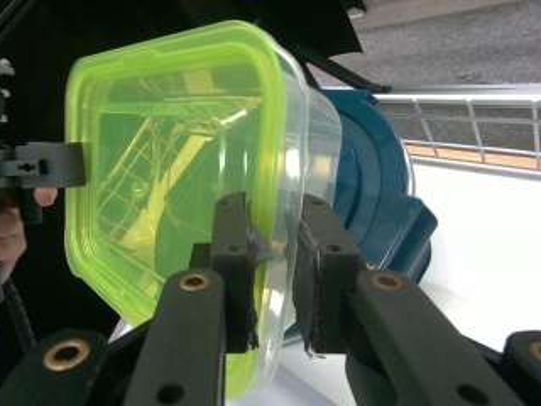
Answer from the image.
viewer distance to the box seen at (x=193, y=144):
17.8 cm
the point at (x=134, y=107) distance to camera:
19.3 cm
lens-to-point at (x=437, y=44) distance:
153.7 cm
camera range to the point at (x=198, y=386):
4.6 cm
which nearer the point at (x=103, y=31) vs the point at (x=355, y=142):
The point at (x=355, y=142)
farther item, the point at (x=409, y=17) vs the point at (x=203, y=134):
The point at (x=409, y=17)
